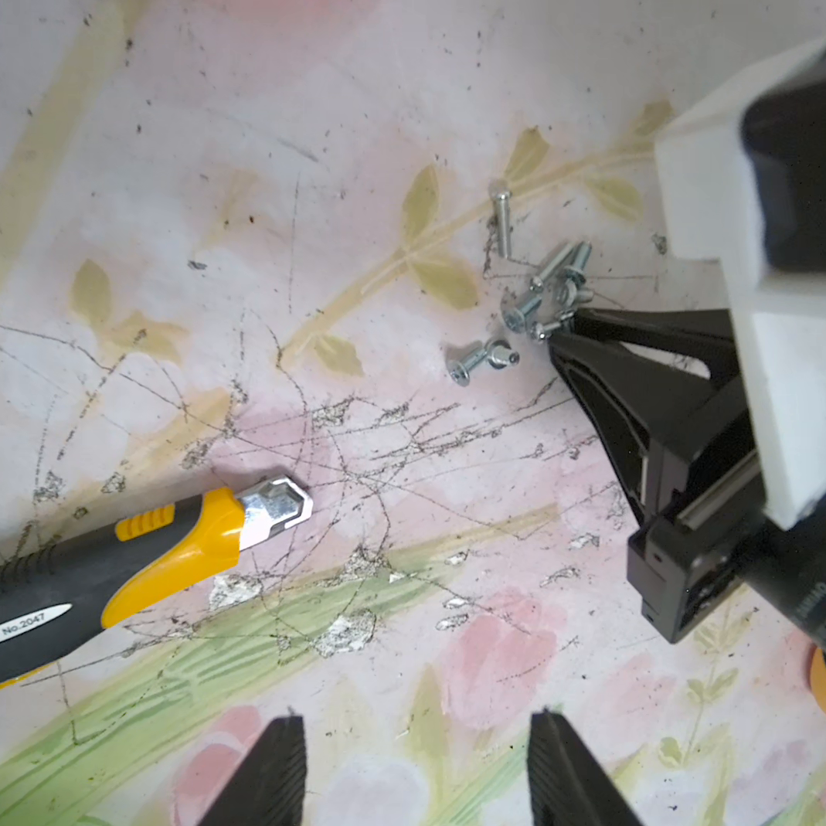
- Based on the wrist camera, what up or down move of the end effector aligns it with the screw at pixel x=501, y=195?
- up 81 mm
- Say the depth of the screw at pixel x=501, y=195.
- approx. 198 mm
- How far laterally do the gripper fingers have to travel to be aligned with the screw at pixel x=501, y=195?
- right 32 mm
